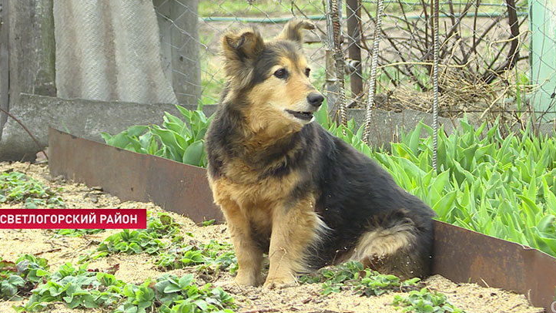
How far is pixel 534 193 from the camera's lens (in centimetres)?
732

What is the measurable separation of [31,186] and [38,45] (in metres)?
3.04

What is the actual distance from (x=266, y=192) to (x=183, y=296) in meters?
1.80

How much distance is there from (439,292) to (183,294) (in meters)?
1.51

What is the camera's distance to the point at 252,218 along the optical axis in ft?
24.5

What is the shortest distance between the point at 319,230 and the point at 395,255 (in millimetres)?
483

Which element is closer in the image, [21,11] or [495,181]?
[495,181]

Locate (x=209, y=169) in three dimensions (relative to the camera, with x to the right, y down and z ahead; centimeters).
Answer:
(-38, 7, 758)

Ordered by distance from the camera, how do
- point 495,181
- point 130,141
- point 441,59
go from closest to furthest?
point 495,181
point 130,141
point 441,59

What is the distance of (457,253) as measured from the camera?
697cm

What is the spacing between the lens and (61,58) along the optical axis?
1386 centimetres

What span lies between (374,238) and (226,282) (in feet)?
2.78

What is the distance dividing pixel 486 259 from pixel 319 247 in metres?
1.19

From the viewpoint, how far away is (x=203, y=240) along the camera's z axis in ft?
29.6

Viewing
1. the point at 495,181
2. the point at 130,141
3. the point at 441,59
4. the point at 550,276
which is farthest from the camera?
the point at 441,59

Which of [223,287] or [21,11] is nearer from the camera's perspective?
[223,287]

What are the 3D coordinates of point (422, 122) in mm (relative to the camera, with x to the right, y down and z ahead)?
(1223, -290, 11660)

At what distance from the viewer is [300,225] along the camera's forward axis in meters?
7.14

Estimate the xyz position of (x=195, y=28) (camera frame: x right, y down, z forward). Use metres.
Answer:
(-0.90, -1.40, 15.13)

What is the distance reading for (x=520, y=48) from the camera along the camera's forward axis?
1494 cm

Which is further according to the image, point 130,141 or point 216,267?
point 130,141

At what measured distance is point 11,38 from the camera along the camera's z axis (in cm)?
1392

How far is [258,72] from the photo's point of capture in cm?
737
